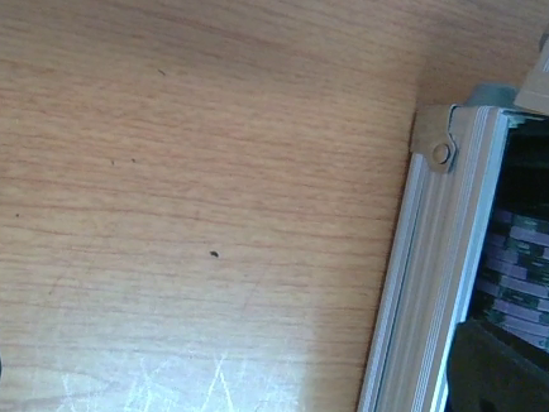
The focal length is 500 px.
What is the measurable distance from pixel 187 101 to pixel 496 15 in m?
0.11

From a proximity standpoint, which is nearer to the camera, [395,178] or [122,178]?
[122,178]

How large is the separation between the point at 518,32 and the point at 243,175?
10.6cm

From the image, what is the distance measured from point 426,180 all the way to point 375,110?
26 mm

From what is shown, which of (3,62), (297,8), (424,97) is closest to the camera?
(3,62)

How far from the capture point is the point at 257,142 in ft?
0.46

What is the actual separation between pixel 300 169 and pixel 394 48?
4.7 centimetres

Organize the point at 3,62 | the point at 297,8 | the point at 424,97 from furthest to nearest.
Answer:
1. the point at 424,97
2. the point at 297,8
3. the point at 3,62

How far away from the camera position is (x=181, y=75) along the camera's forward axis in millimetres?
127

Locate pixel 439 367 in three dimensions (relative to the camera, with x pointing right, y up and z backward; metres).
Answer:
(0.045, -0.044, -0.145)

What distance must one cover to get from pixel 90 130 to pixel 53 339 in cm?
5.8

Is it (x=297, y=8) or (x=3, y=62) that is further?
(x=297, y=8)

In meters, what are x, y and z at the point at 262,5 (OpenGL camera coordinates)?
(-0.003, 0.055, -0.132)

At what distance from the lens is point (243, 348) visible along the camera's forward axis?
155 millimetres

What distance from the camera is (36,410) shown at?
133 millimetres

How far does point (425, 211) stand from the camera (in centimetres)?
15.4

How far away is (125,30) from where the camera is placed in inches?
4.69

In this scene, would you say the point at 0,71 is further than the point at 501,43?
No

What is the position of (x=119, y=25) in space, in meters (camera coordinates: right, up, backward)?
(-0.039, 0.045, -0.118)

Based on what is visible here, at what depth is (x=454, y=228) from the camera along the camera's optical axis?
141 mm

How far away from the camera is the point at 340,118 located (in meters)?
0.15

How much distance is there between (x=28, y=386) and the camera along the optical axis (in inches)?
5.15

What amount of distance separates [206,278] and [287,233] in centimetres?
2.8
